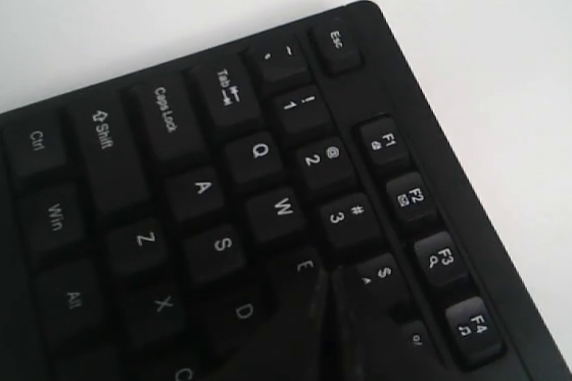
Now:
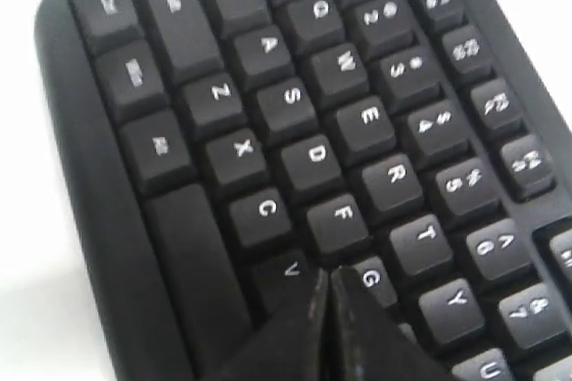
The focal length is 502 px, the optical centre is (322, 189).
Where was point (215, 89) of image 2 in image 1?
[139, 237]
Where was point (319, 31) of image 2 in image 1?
[257, 171]
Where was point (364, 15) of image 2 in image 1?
[305, 158]
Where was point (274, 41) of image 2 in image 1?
[208, 184]
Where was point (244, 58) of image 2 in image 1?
[174, 202]
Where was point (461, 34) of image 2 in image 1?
[405, 179]
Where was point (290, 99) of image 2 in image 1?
[220, 248]
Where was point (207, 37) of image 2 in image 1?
[138, 179]
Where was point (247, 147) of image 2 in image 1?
[169, 303]
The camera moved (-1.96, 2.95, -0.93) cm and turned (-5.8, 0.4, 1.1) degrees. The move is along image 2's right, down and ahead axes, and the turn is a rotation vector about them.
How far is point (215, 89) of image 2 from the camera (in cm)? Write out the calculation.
Same point in image 1: (139, 237)
Lens distortion: small
Without the rotation = (139, 237) rotated by (5.8, -0.4, -1.1) degrees = (136, 190)
Shift in y = 190 - 89 = 101 px
Pixels from centre = 190 - 189 = 1 px
Depth = (focal length * move down - pixels from centre * move ahead) / shift = (502 * 2.95 - 1 * (-0.93)) / 101 = (1480.9 - (-0.93)) / 101 = 1481.83 / 101 = 14.7 cm
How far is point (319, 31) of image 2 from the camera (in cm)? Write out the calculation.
Same point in image 1: (257, 171)
Lens distortion: small
Without the rotation = (257, 171) rotated by (5.8, -0.4, -1.1) degrees = (252, 121)
Shift in y = 121 - 31 = 90 px
Pixels from centre = 121 - 189 = -68 px
Depth = (focal length * move down - pixels from centre * move ahead) / shift = (502 * 2.95 - (-68) * (-0.93)) / 90 = (1480.9 - 63.24) / 90 = 1417.66 / 90 = 15.8 cm
